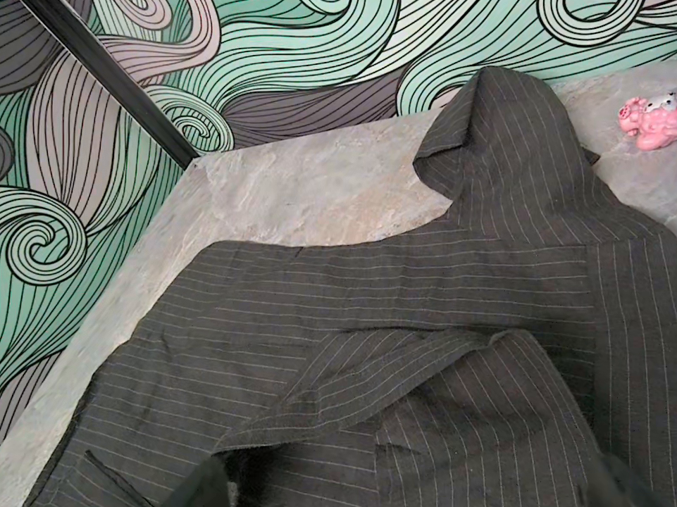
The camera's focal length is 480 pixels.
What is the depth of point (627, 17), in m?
0.53
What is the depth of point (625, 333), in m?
0.35
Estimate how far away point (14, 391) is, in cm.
66.0
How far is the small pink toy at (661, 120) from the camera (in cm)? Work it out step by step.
True size ≈ 4.6 cm
Edges: (656, 94), (666, 146)
Size in pixels = sqrt((666 - 656)^2 + (146 - 94)^2) = 53 px
Distance from the camera = focal length * true size / size in pixels = 480 * 4.6 / 53 = 41.7 cm
